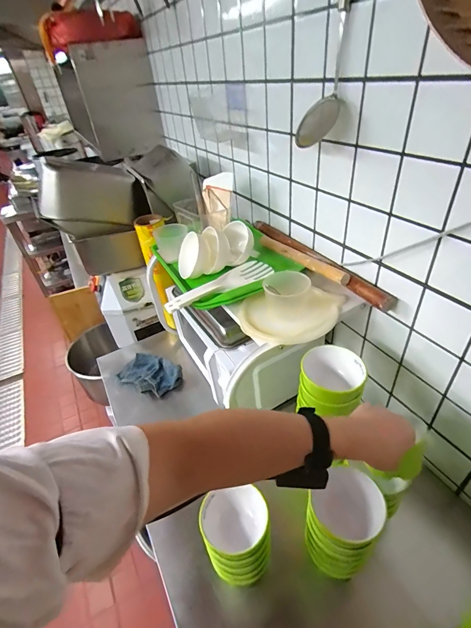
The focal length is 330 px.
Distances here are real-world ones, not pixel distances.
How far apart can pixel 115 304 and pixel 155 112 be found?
97.7cm

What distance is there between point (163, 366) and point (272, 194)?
625 mm

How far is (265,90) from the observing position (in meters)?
0.772

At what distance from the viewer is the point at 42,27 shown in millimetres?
1173

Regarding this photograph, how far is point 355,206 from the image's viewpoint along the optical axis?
0.675 m

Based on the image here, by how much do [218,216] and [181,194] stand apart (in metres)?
0.327

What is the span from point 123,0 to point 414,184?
141.6 centimetres

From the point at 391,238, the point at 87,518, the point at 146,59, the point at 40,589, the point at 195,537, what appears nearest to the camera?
the point at 40,589

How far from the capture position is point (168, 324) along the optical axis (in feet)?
3.823

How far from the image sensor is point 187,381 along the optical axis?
109.4cm

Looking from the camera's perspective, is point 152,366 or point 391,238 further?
point 152,366

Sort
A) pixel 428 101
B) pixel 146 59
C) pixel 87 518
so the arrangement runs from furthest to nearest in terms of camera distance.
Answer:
pixel 146 59, pixel 428 101, pixel 87 518

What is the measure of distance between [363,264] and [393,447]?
1.284 ft

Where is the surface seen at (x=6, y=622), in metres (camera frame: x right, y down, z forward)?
(-0.142, 0.191, 0.202)

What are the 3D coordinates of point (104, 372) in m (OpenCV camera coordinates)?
(-0.455, 0.201, 1.131)

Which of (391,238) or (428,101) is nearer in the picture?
(428,101)

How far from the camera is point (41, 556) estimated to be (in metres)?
0.216

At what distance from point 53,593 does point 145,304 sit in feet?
3.441

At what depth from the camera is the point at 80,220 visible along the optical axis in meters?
1.084

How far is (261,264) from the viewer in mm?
824

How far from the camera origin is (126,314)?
48.43 inches

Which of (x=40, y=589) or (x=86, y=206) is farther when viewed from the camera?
(x=86, y=206)

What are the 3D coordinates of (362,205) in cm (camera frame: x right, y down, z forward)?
(25.6, -21.8, 65.8)
